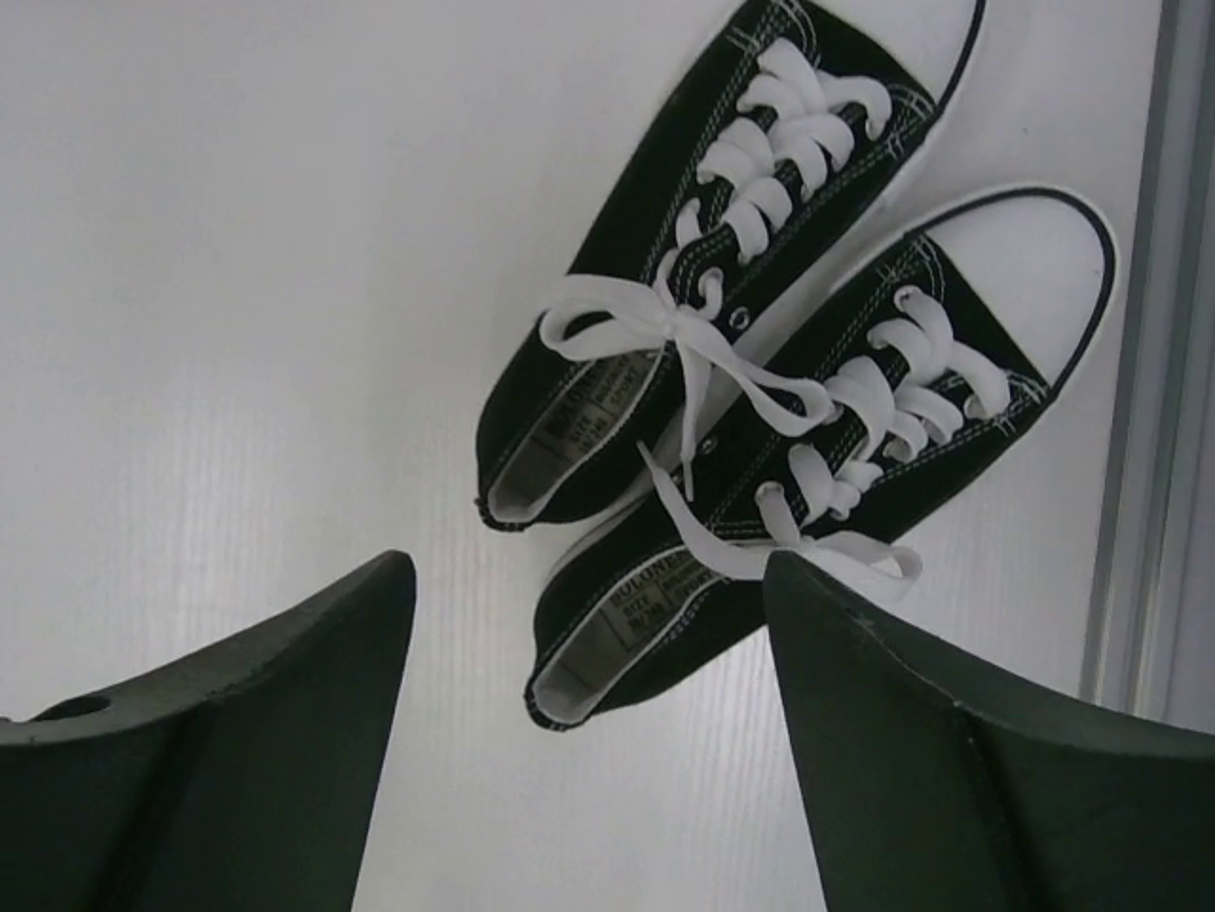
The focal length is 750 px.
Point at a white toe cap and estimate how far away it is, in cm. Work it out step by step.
Pixel: (1035, 251)
Opposite edges: (989, 308), (1100, 218)
Apparent span = √((1100 - 989)² + (308 - 218)²) = 143 px
Actual span ≈ 5.0 cm
Depth = focal length · actual span / apparent span = 750 · 5.0 / 143 = 26.2 cm
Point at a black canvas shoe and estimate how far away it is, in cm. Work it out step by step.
Pixel: (942, 350)
Opposite edges: (580, 723), (1098, 215)
Apparent span = √((1098 - 580)² + (723 - 215)²) = 726 px
Actual span ≈ 24.2 cm
Depth = focal length · actual span / apparent span = 750 · 24.2 / 726 = 25.0 cm
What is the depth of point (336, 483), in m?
0.311
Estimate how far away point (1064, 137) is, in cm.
28.0
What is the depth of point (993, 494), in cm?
29.1
